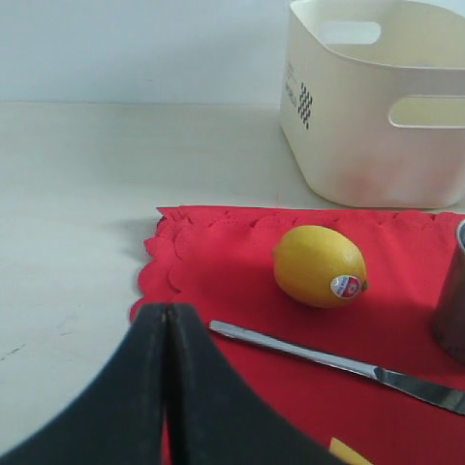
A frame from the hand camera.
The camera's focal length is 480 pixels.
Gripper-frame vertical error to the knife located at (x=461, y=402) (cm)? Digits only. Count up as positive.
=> -13.5
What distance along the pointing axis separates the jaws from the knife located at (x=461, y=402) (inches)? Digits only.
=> 5.0
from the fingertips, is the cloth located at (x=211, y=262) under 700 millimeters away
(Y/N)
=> Y.
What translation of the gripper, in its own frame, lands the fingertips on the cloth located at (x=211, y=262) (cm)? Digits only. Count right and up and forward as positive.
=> [+3.7, -10.8, +25.7]
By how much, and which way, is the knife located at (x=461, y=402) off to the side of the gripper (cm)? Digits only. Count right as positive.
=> +17.4
